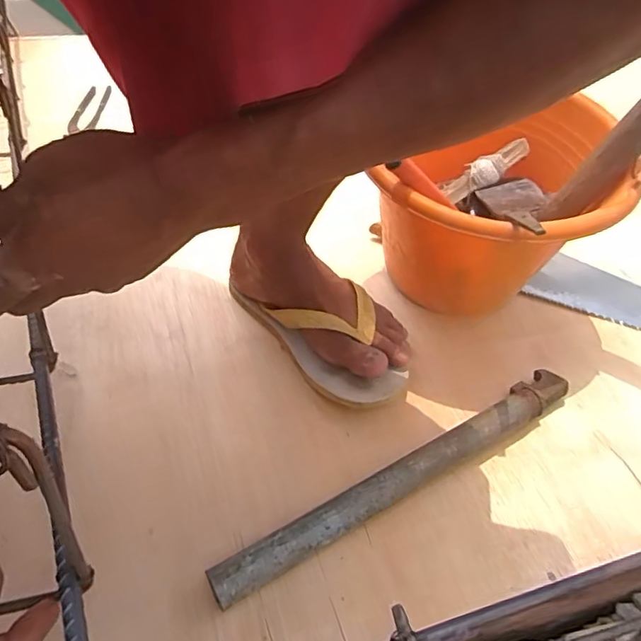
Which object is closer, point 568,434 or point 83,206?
point 83,206

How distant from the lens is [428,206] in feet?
1.35

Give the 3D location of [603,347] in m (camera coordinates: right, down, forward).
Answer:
(0.291, 0.027, 0.536)

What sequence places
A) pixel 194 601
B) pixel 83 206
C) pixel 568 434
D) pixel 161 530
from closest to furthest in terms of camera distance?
pixel 83 206
pixel 194 601
pixel 161 530
pixel 568 434

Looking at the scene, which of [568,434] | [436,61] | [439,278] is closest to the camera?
[436,61]

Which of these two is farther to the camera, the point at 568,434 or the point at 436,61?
the point at 568,434

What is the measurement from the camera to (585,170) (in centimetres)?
46.3

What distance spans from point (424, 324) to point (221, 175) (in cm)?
37.7

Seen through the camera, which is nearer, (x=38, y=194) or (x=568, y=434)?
(x=38, y=194)

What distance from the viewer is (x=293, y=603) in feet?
1.13

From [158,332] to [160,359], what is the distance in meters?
0.04

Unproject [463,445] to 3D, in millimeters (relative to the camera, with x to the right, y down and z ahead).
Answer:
(113, 98, 410)

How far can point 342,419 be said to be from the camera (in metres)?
0.46

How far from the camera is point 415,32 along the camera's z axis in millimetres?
201

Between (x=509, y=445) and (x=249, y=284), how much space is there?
288 millimetres

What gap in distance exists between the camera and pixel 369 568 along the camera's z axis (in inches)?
14.20

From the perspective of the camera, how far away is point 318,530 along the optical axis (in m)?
0.36

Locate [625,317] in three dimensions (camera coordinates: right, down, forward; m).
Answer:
(0.338, -0.004, 0.577)

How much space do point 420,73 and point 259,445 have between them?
324 mm

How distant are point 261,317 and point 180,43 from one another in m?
0.30

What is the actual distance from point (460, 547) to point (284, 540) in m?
0.13

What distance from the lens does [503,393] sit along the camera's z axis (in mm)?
482

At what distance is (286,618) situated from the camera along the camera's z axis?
13.31 inches
